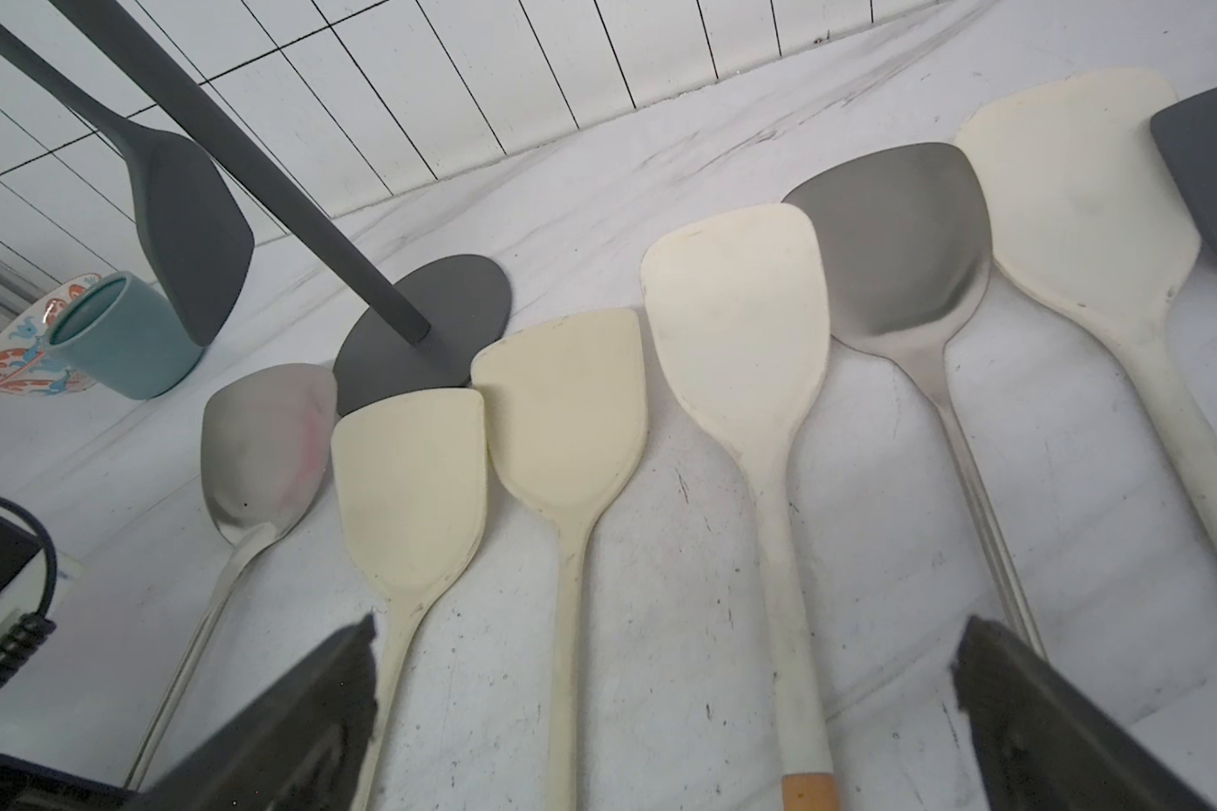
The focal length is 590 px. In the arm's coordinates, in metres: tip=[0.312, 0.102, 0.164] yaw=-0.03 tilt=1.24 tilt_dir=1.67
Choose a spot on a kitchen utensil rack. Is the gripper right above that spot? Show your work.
Kitchen utensil rack: pixel (215, 133)
Spot straight below the gripper: (806, 783)
Offset right in the image ≈ -0.226 m
Offset up in the image ≈ 0.229 m
Image right, in the arm's axes = (cos(yaw), sin(yaw)) = (cos(-0.03), sin(-0.03)) = (1.000, -0.030)
Image up, in the arm's axes = (-sin(yaw), cos(yaw)) = (0.030, 1.000)
Move = offset right × image right + offset up × image up = -0.226 × (1.000, -0.030) + 0.229 × (0.030, 1.000) = (-0.219, 0.236) m
Target = tip + move = (0.312, 0.102) + (-0.219, 0.236) = (0.093, 0.338) m
Distance to move = √((-0.219)² + 0.236²) = 0.322 m
Lined up (within 0.02 m)? 0.322 ≥ 0.02, so no
